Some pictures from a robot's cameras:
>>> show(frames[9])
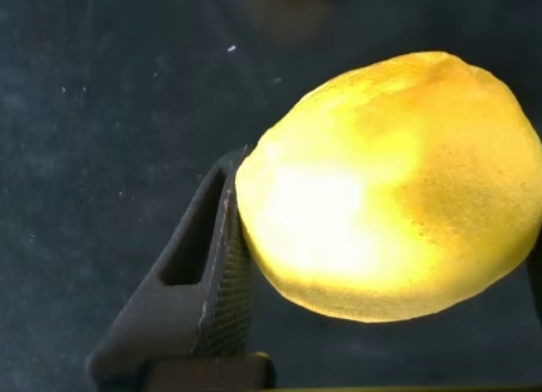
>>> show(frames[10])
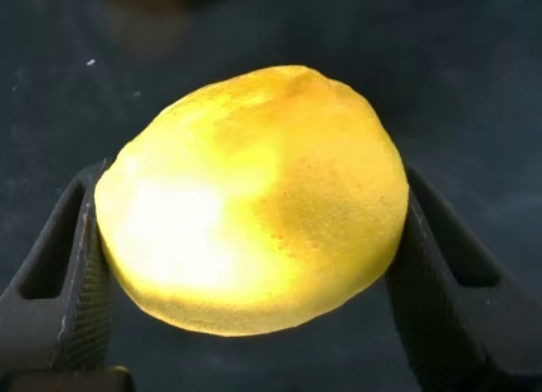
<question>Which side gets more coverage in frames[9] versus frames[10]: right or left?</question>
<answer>left</answer>
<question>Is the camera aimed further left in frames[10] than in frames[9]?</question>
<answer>no</answer>
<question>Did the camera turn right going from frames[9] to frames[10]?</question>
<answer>yes</answer>
